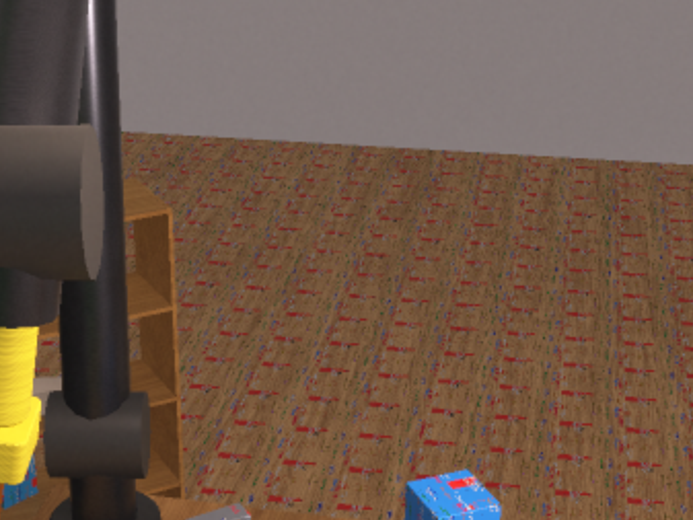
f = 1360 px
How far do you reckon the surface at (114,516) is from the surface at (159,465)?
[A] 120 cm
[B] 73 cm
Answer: A
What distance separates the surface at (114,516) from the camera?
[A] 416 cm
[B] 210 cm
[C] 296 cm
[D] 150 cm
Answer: D
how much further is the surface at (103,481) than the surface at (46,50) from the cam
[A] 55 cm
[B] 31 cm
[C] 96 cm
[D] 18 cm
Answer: A
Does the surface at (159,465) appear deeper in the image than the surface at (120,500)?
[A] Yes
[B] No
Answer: A
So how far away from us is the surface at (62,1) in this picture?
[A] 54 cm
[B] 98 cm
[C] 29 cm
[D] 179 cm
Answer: B
